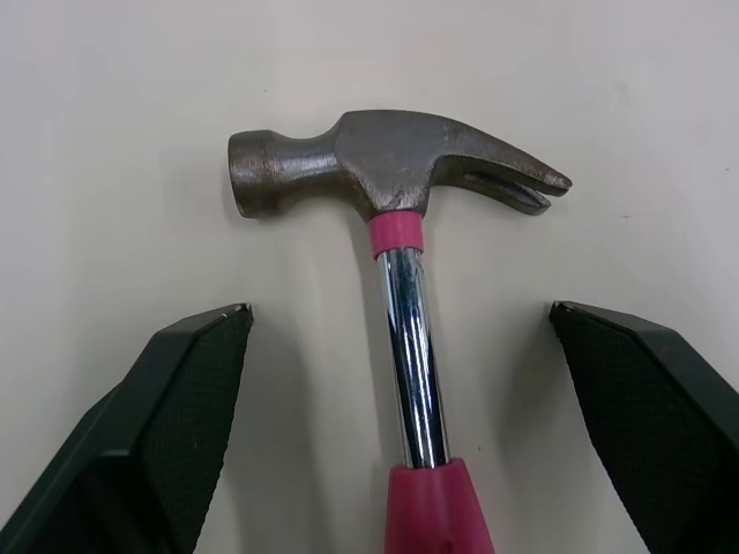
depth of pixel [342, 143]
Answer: 9.9 centimeters
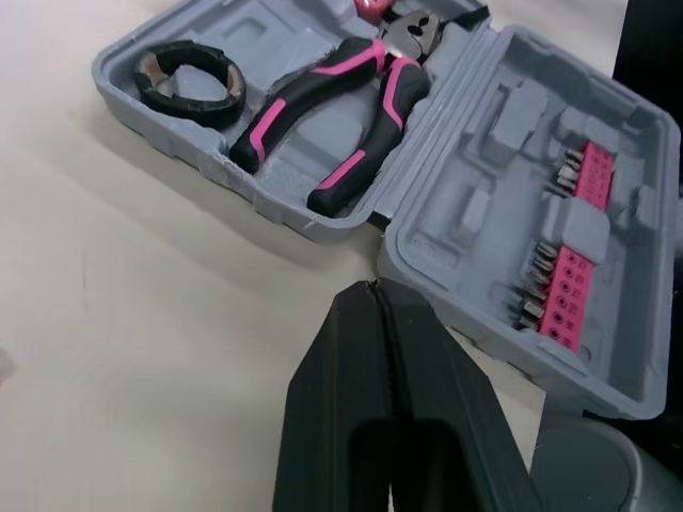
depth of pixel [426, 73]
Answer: 20.9 centimeters
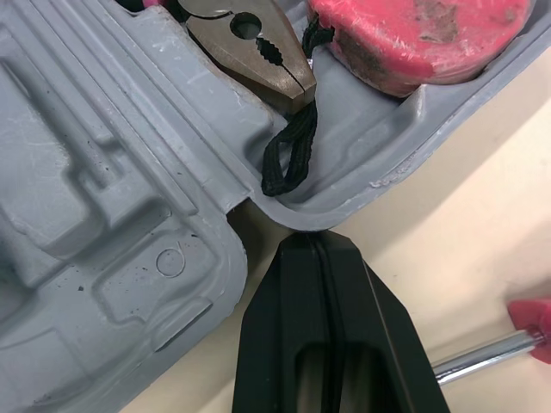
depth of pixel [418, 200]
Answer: 10.7 centimeters
